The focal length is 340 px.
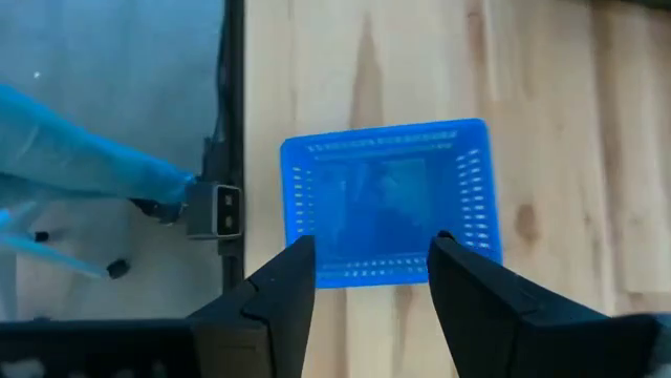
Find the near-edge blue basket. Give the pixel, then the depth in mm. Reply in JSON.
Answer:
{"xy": [387, 202], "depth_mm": 297}

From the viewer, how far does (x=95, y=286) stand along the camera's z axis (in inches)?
46.80

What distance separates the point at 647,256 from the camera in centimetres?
27.1

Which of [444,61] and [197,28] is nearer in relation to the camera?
[444,61]

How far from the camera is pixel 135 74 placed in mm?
1225

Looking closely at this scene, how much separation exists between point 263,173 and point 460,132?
0.573 feet

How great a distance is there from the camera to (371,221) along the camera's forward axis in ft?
0.98

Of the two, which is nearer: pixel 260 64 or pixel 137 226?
pixel 260 64

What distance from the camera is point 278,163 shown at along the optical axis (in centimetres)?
31.4

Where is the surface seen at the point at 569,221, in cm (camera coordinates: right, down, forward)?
(18.8, 2.5, 27.9)

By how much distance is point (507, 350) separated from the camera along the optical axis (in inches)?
2.53

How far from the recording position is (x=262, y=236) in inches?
12.29

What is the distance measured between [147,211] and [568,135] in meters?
1.24

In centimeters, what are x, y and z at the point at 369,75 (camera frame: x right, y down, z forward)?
(2.5, -10.4, 30.8)

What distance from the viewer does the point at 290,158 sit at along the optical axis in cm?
25.9

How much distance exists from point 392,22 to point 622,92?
0.20 m

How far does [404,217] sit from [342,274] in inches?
2.96
